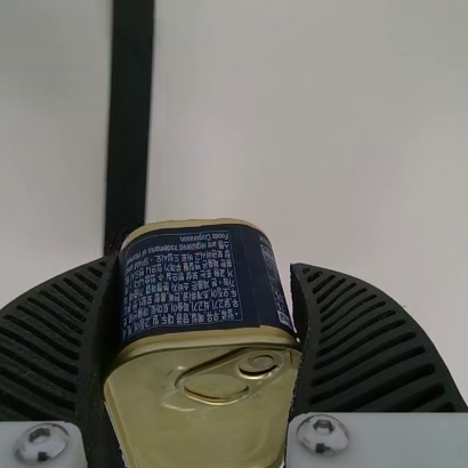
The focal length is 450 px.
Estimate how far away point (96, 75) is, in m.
0.259
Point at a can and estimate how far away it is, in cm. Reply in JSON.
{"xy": [199, 387], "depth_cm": 10.7}
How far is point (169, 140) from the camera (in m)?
0.272
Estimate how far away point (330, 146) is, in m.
0.292
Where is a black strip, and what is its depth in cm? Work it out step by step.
Location: (132, 16)
Edge pixels: (109, 126), (149, 128)
Apparent span = √((149 − 109)² + (128 − 126)²) = 40 px
Real span ≈ 2.3 cm
Depth = focal length × real span / apparent span = 450 × 2.3 / 40 = 25.9 cm
